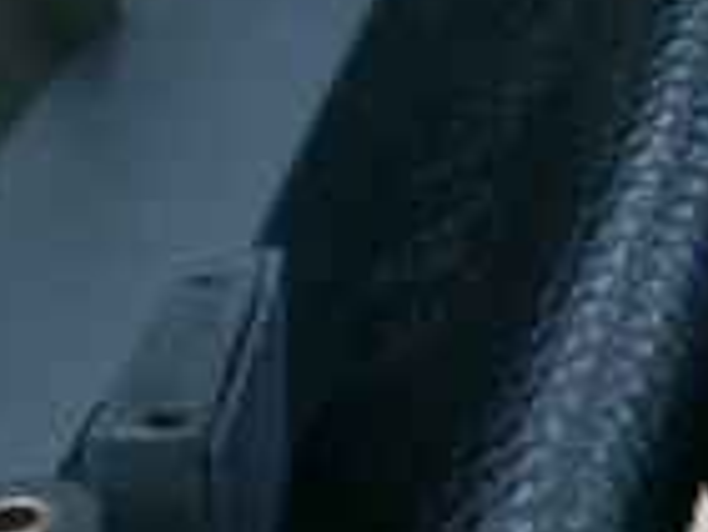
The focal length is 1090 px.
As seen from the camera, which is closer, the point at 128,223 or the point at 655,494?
the point at 655,494

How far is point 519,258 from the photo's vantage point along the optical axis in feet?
0.31

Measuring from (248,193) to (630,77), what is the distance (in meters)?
0.10

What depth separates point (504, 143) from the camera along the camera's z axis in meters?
0.11

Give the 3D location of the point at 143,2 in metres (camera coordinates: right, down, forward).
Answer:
(-0.043, -0.054, 0.225)

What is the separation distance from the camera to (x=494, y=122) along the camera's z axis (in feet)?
0.40

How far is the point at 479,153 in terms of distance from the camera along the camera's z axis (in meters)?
0.12

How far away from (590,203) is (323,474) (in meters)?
0.03

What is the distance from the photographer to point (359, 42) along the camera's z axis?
0.659 feet

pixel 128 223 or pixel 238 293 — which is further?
pixel 128 223

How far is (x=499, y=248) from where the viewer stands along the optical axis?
0.10 metres

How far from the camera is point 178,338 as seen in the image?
3.45 inches

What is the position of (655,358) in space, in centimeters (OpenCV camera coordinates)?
(2.4, 0.7, 8.6)

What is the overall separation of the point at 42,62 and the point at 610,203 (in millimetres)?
156

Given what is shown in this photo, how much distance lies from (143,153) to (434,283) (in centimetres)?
11.0

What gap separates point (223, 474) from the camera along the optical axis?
2.93 inches

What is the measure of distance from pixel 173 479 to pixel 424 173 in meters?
0.07

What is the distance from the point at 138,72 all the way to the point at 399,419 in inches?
5.41

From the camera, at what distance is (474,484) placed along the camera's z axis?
85mm

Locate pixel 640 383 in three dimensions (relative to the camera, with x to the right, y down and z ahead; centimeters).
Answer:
(2.3, 0.9, 8.6)
